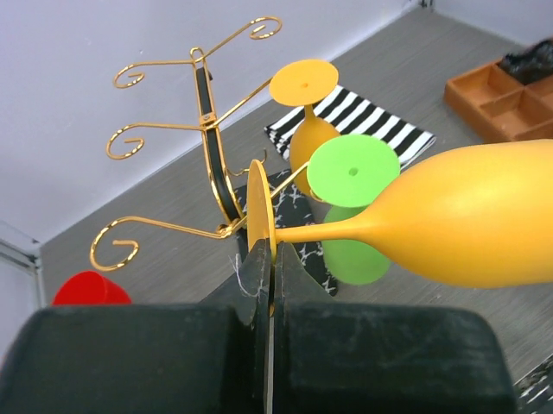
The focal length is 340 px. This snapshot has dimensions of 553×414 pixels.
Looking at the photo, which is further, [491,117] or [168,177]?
[168,177]

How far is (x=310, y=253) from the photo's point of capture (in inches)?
21.62

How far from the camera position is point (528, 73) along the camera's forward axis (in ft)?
1.881

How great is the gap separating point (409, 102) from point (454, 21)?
11.29 inches

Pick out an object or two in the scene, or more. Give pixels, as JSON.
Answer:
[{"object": "wine glass rack", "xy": [207, 129]}]

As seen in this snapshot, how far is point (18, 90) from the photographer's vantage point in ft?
1.889

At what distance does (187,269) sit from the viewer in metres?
0.619

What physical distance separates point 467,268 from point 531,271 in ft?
0.083

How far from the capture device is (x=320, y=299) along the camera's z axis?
82 millimetres

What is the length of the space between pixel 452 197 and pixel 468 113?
553mm

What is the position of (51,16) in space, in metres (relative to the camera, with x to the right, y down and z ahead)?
(-0.362, -0.309, 0.538)

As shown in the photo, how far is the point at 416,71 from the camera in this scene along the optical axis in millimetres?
736

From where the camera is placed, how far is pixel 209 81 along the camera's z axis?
428 millimetres

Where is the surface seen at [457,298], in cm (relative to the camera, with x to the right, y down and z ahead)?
(25.3, 12.6, 46.9)

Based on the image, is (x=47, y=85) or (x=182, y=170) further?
(x=182, y=170)

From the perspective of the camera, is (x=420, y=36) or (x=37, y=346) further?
(x=420, y=36)

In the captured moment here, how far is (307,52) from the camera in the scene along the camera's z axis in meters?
0.822

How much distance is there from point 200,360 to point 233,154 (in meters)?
0.736
